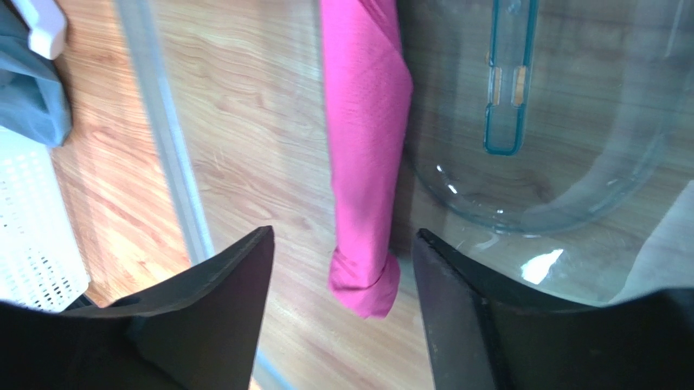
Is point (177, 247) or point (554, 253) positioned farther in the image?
point (177, 247)

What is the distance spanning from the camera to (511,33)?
13.1cm

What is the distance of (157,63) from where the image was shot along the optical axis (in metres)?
0.261

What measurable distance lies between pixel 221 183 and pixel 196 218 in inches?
2.46

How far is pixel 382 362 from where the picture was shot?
0.794ft

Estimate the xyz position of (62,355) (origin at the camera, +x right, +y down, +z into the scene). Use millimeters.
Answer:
(-36, 21, 45)

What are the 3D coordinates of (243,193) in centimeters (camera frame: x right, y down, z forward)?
(-7.4, -0.1, 26.0)

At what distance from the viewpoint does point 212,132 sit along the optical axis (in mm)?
254

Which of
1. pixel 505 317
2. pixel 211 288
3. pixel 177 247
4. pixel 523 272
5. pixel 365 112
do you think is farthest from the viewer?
pixel 177 247

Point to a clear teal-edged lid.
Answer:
[509,81]

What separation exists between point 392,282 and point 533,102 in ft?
0.335

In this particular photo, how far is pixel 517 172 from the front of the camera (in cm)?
14.8

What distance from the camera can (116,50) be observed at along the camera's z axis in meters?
0.286

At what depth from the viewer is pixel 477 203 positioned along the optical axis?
0.163m

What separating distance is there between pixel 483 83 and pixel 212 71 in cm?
17.3

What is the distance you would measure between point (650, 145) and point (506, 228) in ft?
0.197

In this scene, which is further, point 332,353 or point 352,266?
point 332,353

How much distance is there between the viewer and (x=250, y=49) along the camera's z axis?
0.207m

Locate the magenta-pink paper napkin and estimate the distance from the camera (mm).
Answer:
[362,162], 141 mm
